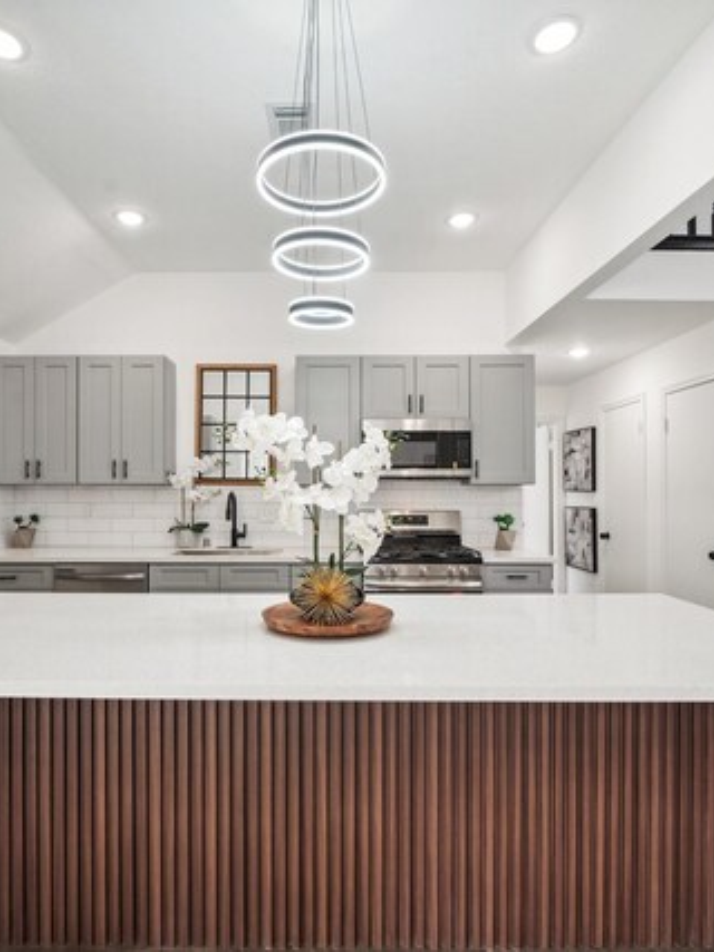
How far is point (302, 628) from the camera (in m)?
1.655
